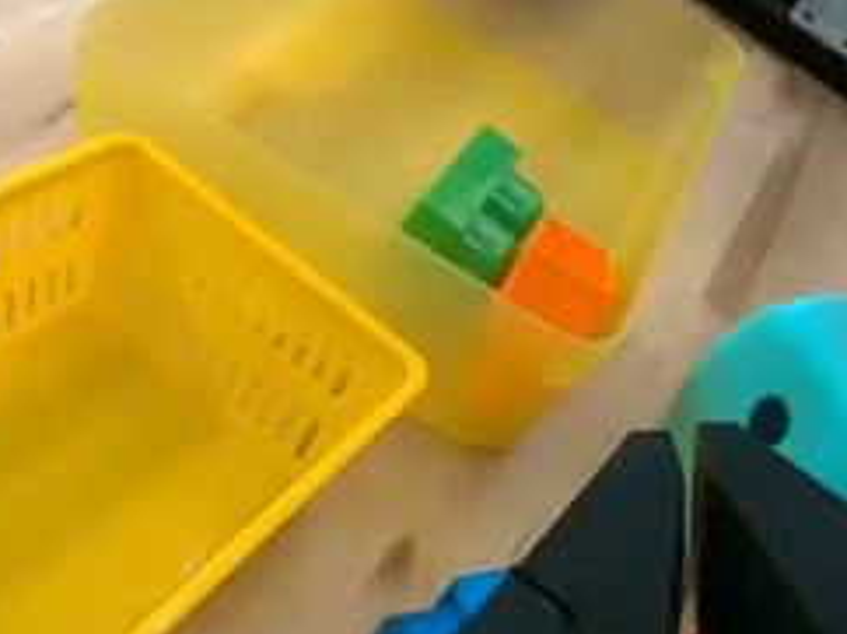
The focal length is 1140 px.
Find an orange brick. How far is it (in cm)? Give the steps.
Pixel: (558, 281)
Opposite edges: (522, 253), (610, 304)
Size in the image = √((610 − 522)² + (304 − 253)²) = 102 px
True size ≈ 3.2 cm
Depth = focal length × true size ÷ size in the image = 1140 × 3.2 ÷ 102 = 35.8 cm
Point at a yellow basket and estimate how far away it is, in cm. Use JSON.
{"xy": [5, 418], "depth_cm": 30.5}
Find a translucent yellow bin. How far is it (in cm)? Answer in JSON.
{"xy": [397, 19], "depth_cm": 53.6}
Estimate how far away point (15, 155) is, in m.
0.371
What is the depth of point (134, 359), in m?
0.336
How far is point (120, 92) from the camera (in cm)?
32.9
